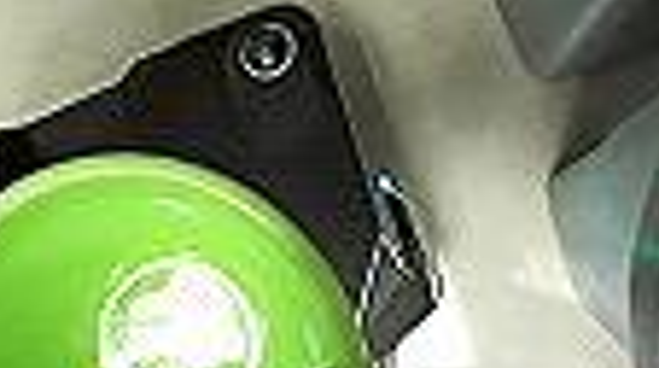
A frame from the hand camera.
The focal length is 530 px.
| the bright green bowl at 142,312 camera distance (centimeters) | 16.9 |
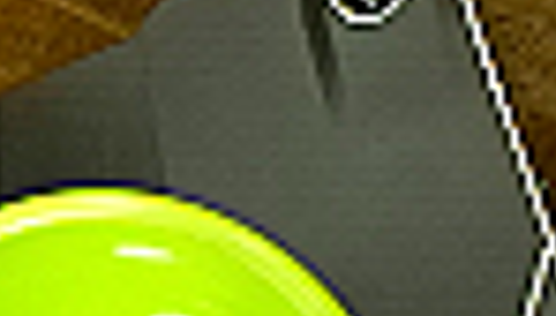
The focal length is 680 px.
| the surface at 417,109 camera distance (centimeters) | 41.6 |
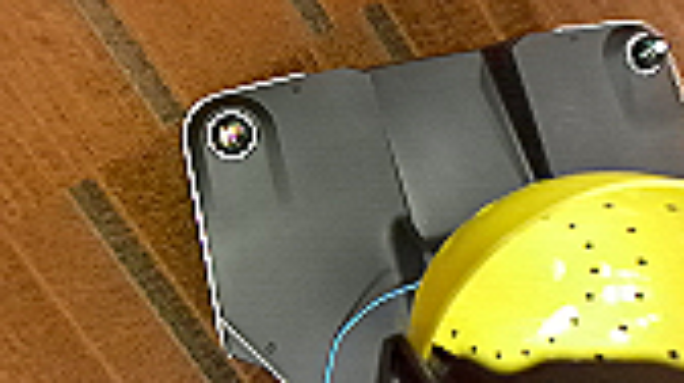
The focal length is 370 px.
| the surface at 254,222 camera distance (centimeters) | 41.5 |
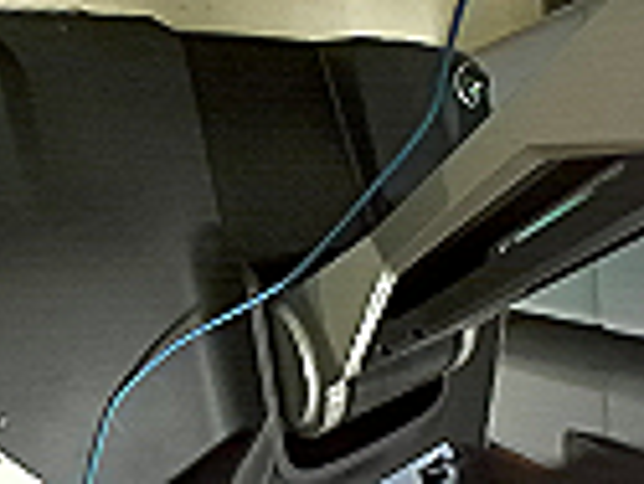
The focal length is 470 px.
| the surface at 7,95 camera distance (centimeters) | 34.5 |
